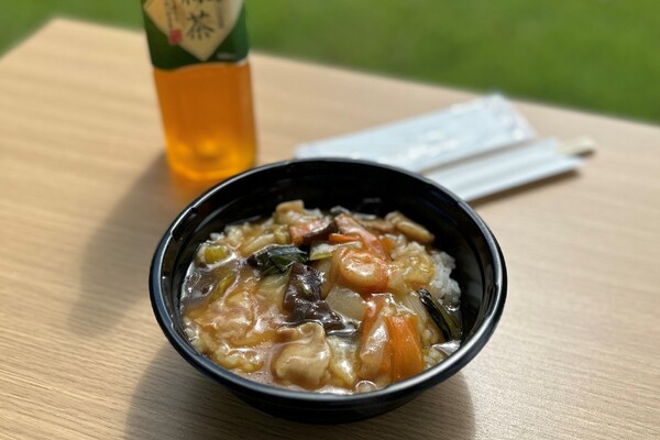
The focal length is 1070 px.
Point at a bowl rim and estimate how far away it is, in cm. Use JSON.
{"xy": [333, 398], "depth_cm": 45.4}
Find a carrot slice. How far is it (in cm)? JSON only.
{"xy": [404, 347], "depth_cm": 49.9}
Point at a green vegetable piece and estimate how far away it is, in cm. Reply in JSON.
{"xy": [276, 259], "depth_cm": 54.7}
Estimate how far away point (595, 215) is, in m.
0.650
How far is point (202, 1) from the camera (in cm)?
60.0
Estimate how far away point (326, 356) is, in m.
0.496
